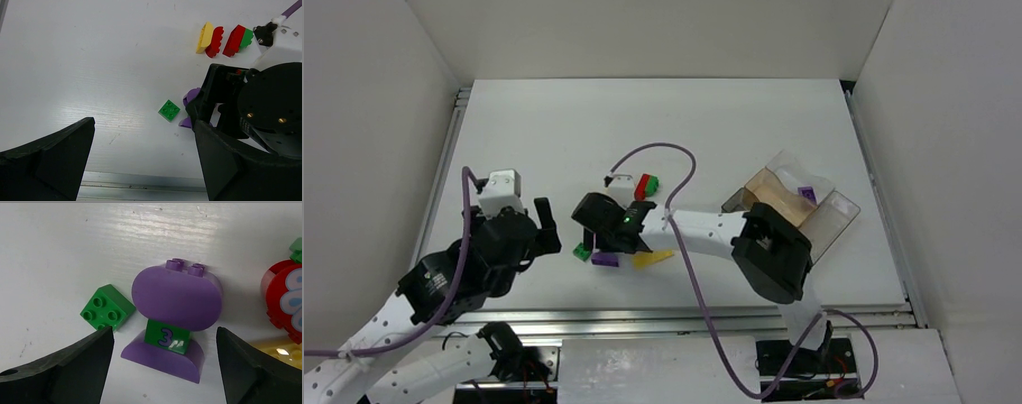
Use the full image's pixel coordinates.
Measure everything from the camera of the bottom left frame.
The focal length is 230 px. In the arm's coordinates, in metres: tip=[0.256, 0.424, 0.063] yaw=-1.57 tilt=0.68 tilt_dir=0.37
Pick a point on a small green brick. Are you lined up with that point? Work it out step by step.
Small green brick: pixel (106, 308)
Spot straight below the gripper: (169, 327)
Gap right in the picture ≈ -0.056 m
Gap up in the picture ≈ 0.007 m
Picture right, in the arm's axes = (cos(yaw), sin(yaw)) = (cos(-1.57), sin(-1.57)) = (0.001, -1.000)
Picture up, in the arm's axes = (-sin(yaw), cos(yaw)) = (1.000, 0.001)
Move = gap right · picture right + gap up · picture up = -0.056 · (0.001, -1.000) + 0.007 · (1.000, 0.001) = (0.007, 0.056) m
Goal = tip + move = (0.256, 0.424) + (0.007, 0.056) = (0.263, 0.480) m
Length of the move = √(0.007² + 0.056²) = 0.056 m
Lined up (within 0.02 m)? 0.056 ≥ 0.02, so no
